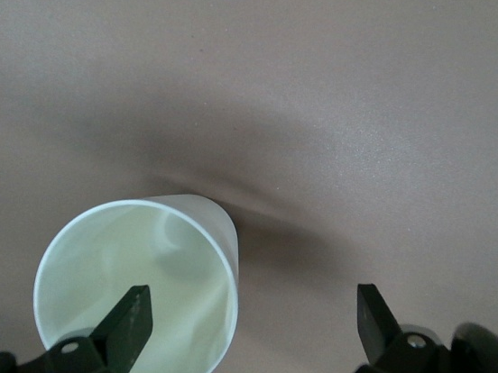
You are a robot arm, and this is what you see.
in-plane offset from the gripper axis to the white cup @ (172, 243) ... left by 1.9 in, up by 0.3 in
gripper advance to level with the white cup ... 1.6 in
